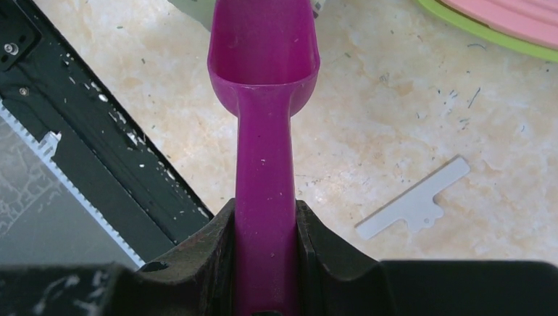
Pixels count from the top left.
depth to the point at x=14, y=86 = 38.8 cm
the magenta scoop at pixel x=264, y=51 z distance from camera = 17.8 cm
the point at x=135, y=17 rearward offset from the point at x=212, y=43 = 19.5 cm
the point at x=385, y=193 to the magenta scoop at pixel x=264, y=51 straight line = 26.6 cm
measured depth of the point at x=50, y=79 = 38.5 cm
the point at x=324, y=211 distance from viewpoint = 39.2 cm
